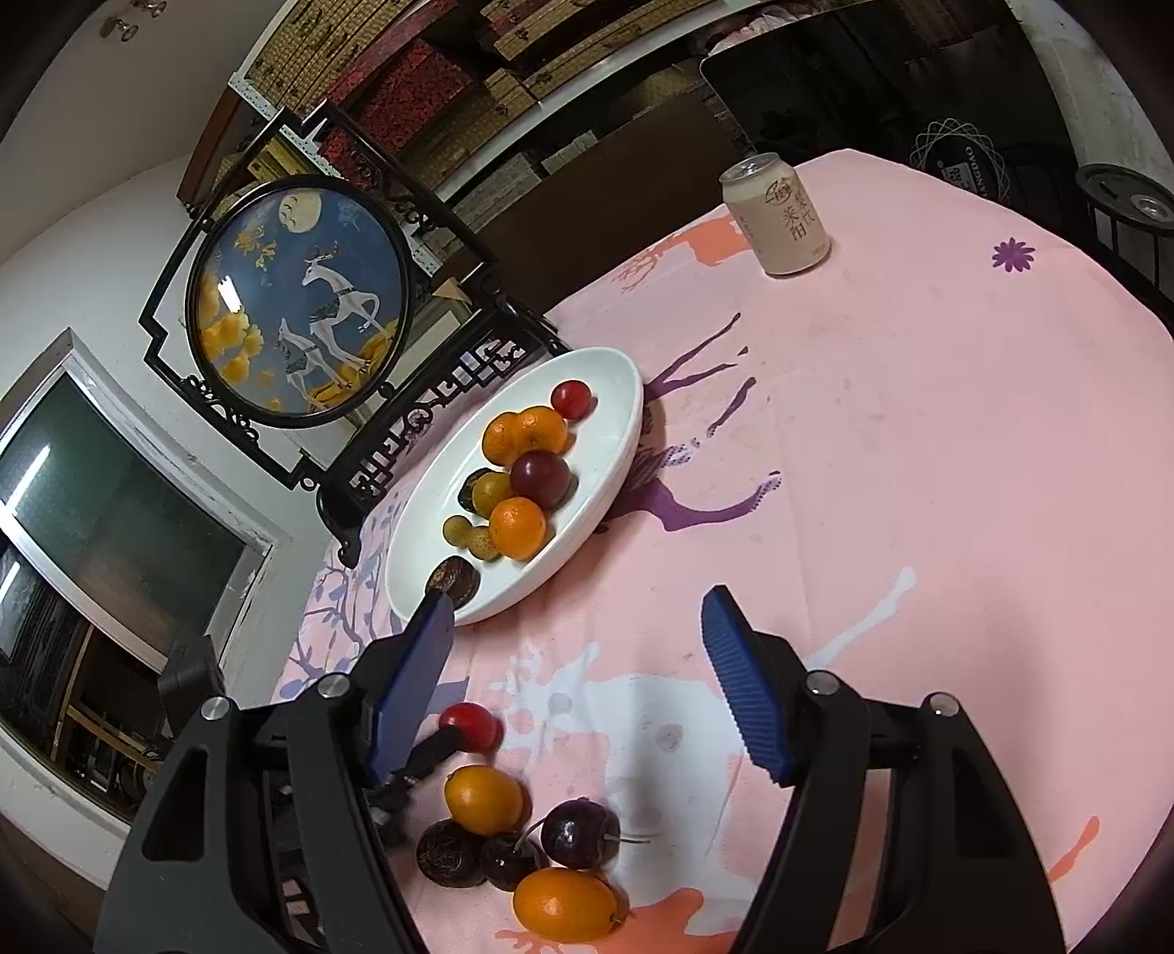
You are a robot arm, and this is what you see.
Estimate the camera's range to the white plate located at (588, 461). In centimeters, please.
31.0
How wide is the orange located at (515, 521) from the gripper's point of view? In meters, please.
0.035
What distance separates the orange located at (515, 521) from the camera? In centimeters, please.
26.7
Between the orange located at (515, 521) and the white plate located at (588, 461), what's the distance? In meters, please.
0.072
